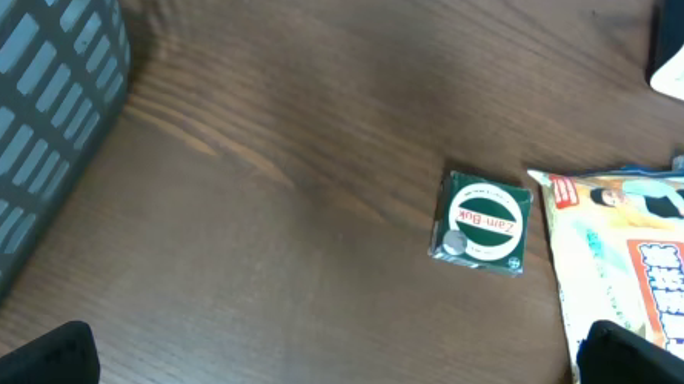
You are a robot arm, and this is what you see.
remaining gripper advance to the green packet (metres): 0.242
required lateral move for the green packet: right
